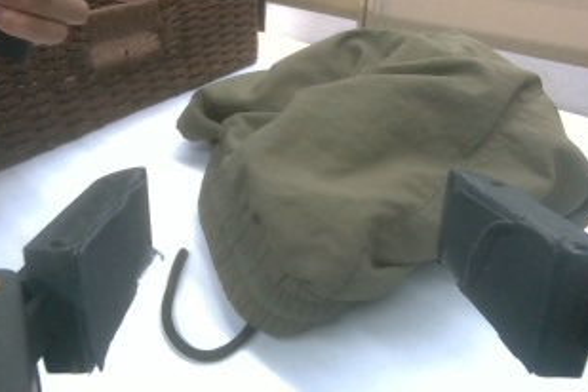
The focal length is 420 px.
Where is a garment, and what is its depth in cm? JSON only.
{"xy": [368, 143], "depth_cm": 20.0}
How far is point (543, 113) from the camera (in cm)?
21.2
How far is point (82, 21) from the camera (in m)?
0.240
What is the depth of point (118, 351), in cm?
22.4
